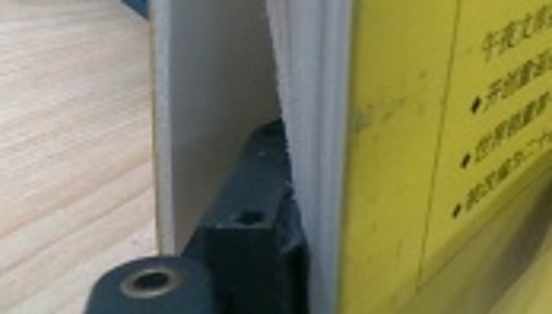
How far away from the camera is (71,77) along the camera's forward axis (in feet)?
0.908

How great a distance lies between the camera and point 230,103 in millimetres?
96

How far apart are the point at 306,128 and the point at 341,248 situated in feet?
0.045

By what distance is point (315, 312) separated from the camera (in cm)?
8.1

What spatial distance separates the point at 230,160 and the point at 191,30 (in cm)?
2.1

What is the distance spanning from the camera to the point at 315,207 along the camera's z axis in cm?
7.4

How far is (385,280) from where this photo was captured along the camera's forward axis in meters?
0.081

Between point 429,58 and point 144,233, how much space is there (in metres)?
0.164

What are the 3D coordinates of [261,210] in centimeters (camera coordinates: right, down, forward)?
(-0.1, 0.6, 7.8)

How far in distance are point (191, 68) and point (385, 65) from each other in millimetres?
33

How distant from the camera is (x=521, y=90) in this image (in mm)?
80

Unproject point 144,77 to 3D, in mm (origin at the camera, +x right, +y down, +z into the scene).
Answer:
(-49, -30, 283)

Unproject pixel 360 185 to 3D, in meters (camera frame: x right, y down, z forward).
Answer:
(0.009, 0.003, 0.070)

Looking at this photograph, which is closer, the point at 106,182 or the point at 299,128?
the point at 299,128

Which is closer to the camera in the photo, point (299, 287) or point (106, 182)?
point (299, 287)

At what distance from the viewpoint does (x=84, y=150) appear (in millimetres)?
249

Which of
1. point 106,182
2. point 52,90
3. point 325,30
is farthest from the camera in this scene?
point 52,90

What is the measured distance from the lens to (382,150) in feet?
0.228

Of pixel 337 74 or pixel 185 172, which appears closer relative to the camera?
pixel 337 74

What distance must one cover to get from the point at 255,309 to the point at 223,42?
34mm

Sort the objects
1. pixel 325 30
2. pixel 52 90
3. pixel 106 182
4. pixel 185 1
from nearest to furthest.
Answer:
pixel 325 30 → pixel 185 1 → pixel 106 182 → pixel 52 90

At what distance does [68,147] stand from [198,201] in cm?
15.9

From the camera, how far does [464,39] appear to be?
0.078 metres
